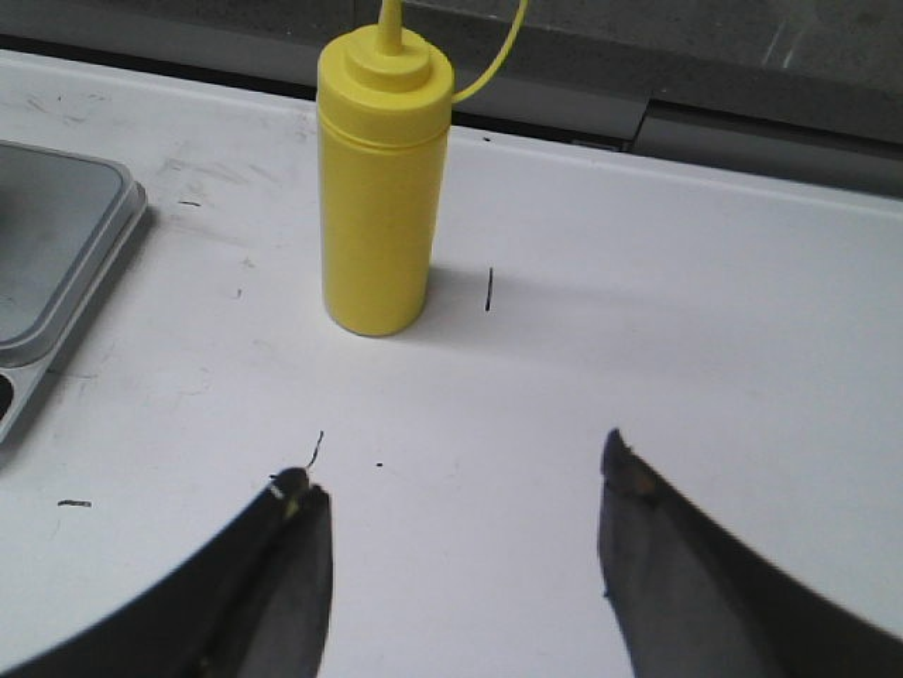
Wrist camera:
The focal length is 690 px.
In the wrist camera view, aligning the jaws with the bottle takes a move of 3.0 cm left and 5.7 cm up.
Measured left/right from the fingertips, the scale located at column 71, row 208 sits 22.0 cm left.
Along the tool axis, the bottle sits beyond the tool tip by 21.0 cm.
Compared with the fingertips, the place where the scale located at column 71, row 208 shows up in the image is higher.
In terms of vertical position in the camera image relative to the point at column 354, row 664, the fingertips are further up.
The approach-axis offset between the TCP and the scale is 29.9 cm.
